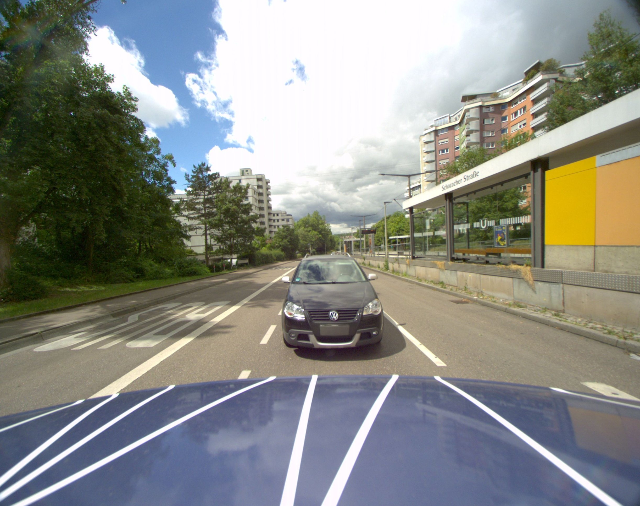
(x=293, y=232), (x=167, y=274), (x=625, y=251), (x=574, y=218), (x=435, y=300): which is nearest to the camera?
(x=625, y=251)

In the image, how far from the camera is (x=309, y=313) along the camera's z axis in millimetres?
3391

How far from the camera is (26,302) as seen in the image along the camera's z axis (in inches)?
309

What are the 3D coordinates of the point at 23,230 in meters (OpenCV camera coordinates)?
(-10.23, -0.77, 8.00)

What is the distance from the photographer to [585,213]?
4.41 metres

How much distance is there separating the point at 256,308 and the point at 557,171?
8.74 m

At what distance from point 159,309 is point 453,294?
9771 mm

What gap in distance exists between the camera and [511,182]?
6.85 meters

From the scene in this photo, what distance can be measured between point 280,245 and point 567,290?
47.8 meters

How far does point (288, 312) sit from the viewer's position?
3.57 metres

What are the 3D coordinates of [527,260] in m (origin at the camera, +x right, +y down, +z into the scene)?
(4.92, 0.19, 5.80)

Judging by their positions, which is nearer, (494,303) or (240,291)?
(494,303)

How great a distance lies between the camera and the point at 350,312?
3390 millimetres

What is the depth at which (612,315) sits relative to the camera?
13.2 feet

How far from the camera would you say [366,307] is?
3593mm

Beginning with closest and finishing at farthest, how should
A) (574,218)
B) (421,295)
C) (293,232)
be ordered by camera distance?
(574,218)
(421,295)
(293,232)

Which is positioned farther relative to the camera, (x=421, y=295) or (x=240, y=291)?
(x=240, y=291)

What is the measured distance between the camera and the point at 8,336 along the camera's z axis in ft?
15.9

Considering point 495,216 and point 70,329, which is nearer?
point 70,329

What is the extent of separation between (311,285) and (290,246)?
43487 mm

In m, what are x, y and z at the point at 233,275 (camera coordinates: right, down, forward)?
(-6.85, 1.77, 18.47)

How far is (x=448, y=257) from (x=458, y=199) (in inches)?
96.8

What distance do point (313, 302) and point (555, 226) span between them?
519 centimetres
